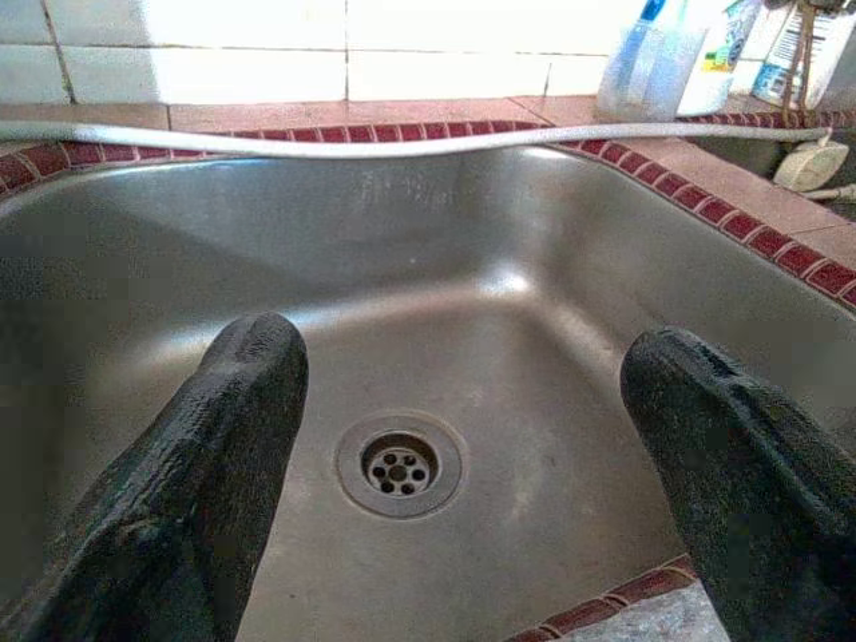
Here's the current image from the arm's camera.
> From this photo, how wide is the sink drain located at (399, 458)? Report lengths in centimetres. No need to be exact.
8
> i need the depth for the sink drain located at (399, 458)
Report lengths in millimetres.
350
